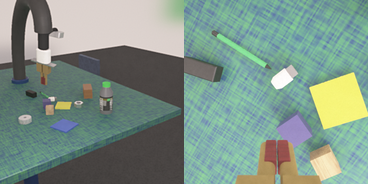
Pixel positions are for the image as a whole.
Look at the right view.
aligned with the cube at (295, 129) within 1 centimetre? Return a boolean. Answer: false
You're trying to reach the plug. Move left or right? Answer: right
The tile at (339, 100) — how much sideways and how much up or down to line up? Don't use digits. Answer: eight centimetres to the right, two centimetres up
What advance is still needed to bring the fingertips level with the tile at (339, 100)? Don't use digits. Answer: eight centimetres
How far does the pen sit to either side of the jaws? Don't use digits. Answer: five centimetres to the left
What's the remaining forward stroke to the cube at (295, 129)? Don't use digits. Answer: six centimetres
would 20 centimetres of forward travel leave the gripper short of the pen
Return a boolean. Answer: false
